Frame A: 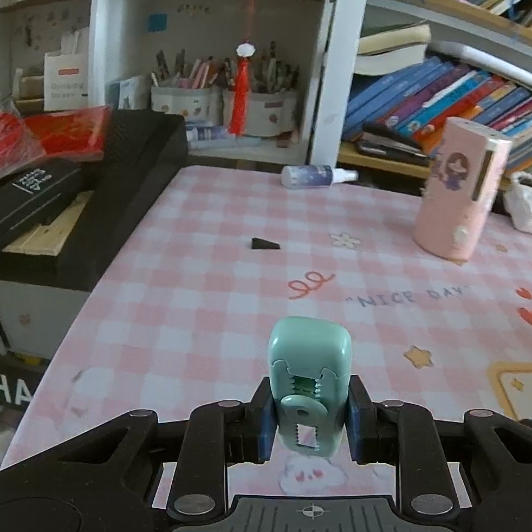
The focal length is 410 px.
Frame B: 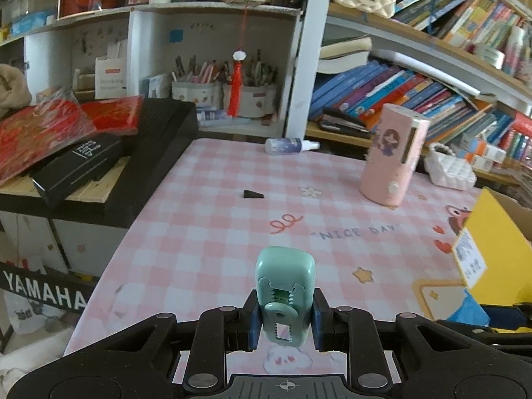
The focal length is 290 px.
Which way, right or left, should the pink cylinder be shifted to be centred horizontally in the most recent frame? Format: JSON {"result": "left"}
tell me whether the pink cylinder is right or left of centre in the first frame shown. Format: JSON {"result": "right"}
